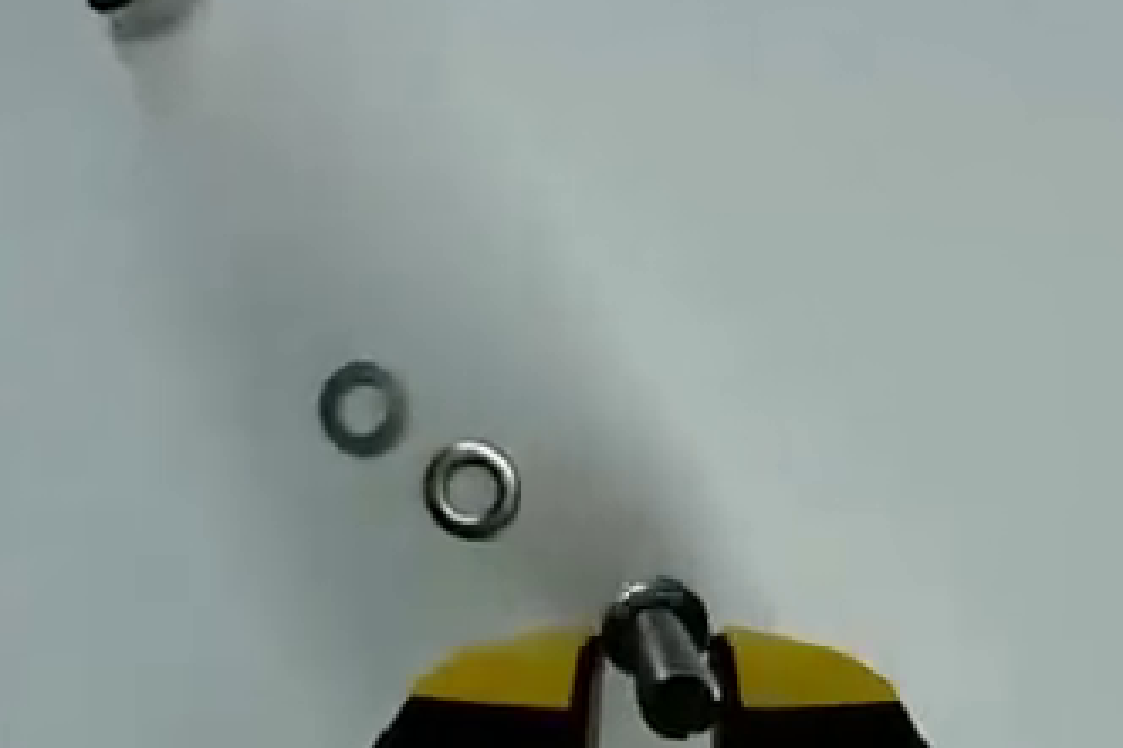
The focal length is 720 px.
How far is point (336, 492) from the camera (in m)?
0.136
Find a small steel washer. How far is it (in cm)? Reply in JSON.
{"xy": [458, 458], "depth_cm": 13.9}
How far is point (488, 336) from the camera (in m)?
0.145
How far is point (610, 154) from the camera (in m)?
0.156
